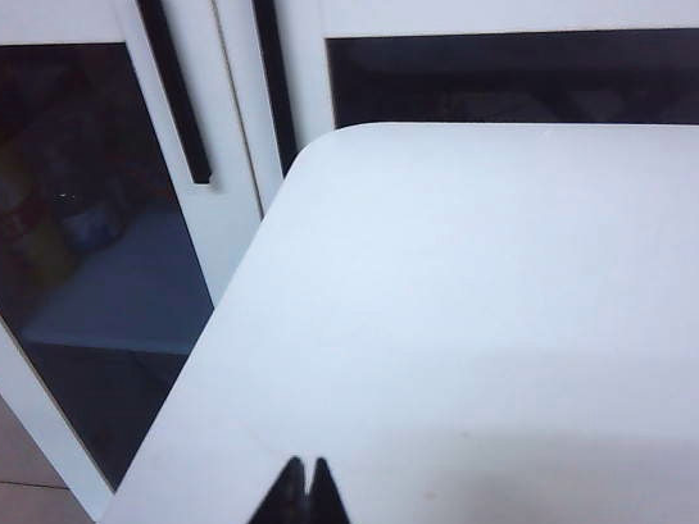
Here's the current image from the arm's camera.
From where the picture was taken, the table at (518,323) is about 0.218 meters away.
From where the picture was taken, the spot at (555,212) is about 0.269 meters away.
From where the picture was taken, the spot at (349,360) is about 0.212 meters away.
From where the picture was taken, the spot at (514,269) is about 0.241 meters away.
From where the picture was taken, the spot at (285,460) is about 0.183 meters away.
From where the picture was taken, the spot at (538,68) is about 0.357 meters away.
